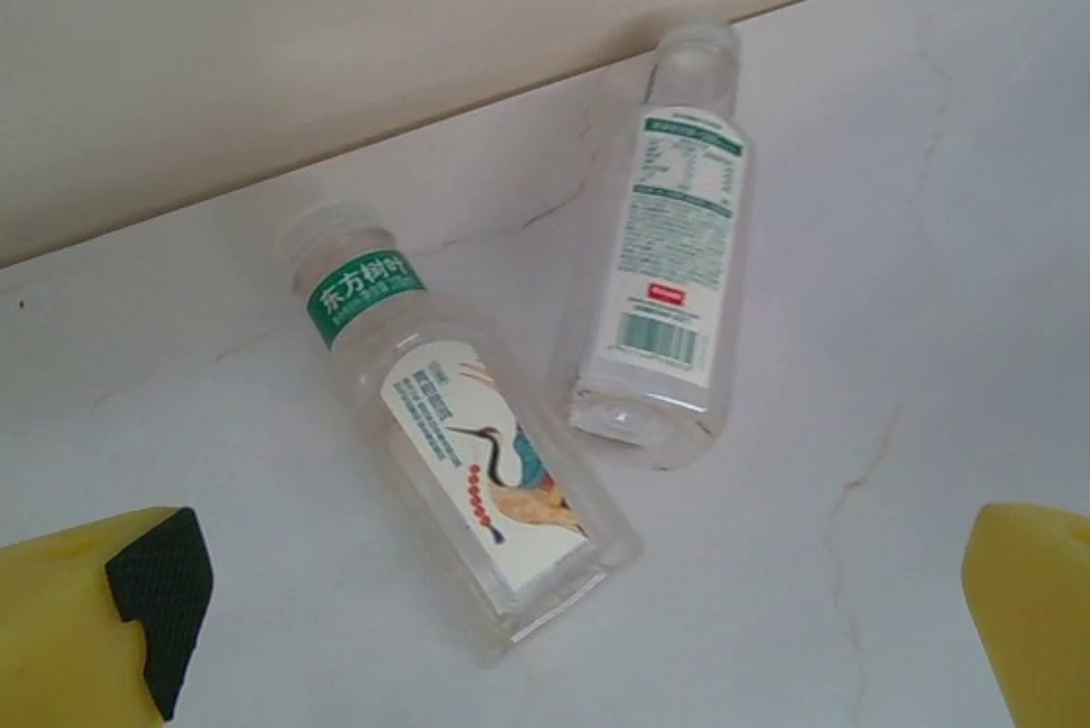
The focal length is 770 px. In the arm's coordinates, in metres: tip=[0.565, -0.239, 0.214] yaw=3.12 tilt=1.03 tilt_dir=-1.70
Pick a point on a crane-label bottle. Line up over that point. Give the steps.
Crane-label bottle: at (458, 447)
Going straight down, the gripper lands at: (488, 672)
Gap right in the image ~ -0.015 m
Gap up in the image ~ 0.055 m
Image right, in the arm's axes = (cos(yaw), sin(yaw)) = (cos(3.12), sin(3.12)) = (-1.000, 0.022)
Image up, in the arm's axes = (-sin(yaw), cos(yaw)) = (-0.022, -1.000)
Move = gap right * image right + gap up * image up = -0.015 * (-1.000, 0.022) + 0.055 * (-0.022, -1.000) = (0.014, -0.055) m
New position = tip + move = (0.565, -0.239) + (0.014, -0.055) = (0.579, -0.294) m
Length of the move = sqrt(0.014**2 + (-0.055)**2) = 0.057 m
Already lined up (within 0.02 m)? 0.057 >= 0.02, so no
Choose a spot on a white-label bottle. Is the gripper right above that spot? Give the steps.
White-label bottle: at (672, 284)
Going straight down, the gripper lands at: (488, 672)
Gap right in the image ~ 0.052 m
Gap up in the image ~ 0.110 m
Image right, in the arm's axes = (cos(yaw), sin(yaw)) = (cos(3.12), sin(3.12)) = (-1.000, 0.022)
Image up, in the arm's axes = (-sin(yaw), cos(yaw)) = (-0.022, -1.000)
Move = gap right * image right + gap up * image up = 0.052 * (-1.000, 0.022) + 0.110 * (-0.022, -1.000) = (-0.054, -0.109) m
New position = tip + move = (0.565, -0.239) + (-0.054, -0.109) = (0.511, -0.348) m
Length of the move = sqrt((-0.054)**2 + (-0.109)**2) = 0.122 m
Lined up (within 0.02 m)? 0.122 >= 0.02, so no
